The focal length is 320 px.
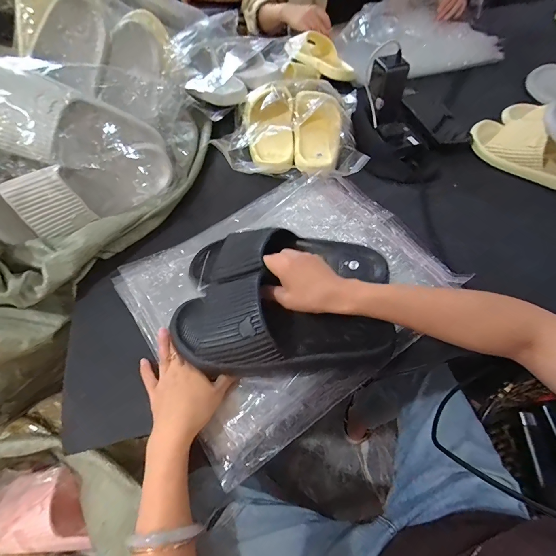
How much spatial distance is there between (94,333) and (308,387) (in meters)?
0.308

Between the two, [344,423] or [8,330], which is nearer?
[8,330]

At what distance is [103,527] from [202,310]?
0.357 metres

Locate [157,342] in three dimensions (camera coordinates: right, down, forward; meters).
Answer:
(-0.162, 0.087, 0.429)

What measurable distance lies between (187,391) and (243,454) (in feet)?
0.303

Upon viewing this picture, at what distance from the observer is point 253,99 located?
622 millimetres

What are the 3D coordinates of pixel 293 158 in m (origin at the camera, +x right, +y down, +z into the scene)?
(0.030, -0.228, 0.607)

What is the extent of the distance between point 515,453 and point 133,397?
0.956m

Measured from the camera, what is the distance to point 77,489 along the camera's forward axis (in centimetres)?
53.4

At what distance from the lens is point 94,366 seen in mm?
426

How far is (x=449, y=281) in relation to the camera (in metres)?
0.454

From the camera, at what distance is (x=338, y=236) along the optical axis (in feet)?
1.696

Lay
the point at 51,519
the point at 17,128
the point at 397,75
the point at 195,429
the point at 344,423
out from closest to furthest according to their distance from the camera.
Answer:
the point at 195,429 < the point at 17,128 < the point at 51,519 < the point at 397,75 < the point at 344,423

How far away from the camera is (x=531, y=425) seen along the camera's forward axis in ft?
2.612

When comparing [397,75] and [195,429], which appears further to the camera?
[397,75]

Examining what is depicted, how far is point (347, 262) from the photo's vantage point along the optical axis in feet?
1.478

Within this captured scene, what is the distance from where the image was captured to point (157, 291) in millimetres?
454

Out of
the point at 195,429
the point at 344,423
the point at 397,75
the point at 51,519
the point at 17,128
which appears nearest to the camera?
the point at 195,429

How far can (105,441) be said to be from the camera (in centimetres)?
37.4

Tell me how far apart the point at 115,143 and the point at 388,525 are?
71.1 centimetres

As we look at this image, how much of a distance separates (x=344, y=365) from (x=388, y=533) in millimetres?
308

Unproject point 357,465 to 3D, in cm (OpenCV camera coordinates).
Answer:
(25.9, 60.7, 103.1)

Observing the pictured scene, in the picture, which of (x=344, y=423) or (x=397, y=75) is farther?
(x=344, y=423)
